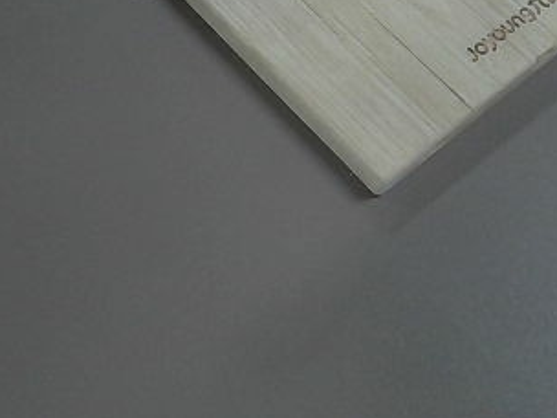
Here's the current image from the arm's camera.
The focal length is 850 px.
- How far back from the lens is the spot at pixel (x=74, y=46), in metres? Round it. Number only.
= 0.45
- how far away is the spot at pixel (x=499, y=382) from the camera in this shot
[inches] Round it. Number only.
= 15
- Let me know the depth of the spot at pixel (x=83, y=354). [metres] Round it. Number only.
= 0.38
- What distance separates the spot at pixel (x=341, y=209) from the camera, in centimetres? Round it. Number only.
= 42
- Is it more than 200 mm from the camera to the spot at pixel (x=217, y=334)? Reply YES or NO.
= YES
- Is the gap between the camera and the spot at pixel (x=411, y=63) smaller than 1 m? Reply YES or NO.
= YES
